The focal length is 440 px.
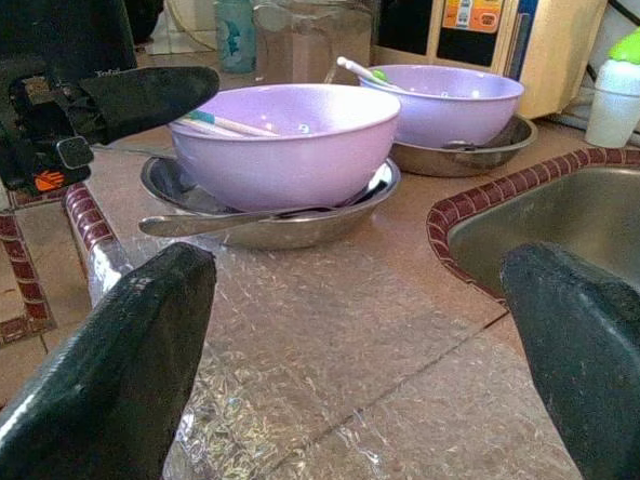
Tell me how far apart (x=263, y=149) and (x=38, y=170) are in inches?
3.75

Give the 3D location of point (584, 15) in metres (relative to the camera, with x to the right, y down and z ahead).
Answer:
(0.257, -0.218, 0.410)

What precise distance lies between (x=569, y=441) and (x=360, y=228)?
20.0 centimetres

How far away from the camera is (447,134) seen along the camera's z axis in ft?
1.09

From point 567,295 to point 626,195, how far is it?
1.401 feet

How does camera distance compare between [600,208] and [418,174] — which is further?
[600,208]

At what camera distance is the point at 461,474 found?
14.0 cm

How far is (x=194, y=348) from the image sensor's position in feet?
0.28

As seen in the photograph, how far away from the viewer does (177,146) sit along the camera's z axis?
0.23m

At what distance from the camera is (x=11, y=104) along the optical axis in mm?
170

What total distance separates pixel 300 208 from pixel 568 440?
0.17m

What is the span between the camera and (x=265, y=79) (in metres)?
0.51

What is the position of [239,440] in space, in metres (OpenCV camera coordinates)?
(-0.028, 0.069, 0.151)

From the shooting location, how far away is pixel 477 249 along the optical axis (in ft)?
1.10

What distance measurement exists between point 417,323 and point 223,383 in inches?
3.52

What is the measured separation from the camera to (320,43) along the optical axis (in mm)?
450

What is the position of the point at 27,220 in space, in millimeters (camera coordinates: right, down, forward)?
(-207, -14, 311)

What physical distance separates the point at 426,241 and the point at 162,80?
170 millimetres

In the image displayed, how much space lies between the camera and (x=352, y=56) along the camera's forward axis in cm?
47.6

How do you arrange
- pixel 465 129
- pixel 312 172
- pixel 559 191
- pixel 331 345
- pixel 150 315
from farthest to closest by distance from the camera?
pixel 559 191 → pixel 465 129 → pixel 312 172 → pixel 331 345 → pixel 150 315

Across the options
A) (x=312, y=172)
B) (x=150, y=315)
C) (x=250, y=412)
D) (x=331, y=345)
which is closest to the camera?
(x=150, y=315)

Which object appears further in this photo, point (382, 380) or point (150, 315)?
point (382, 380)

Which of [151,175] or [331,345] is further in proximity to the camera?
[151,175]
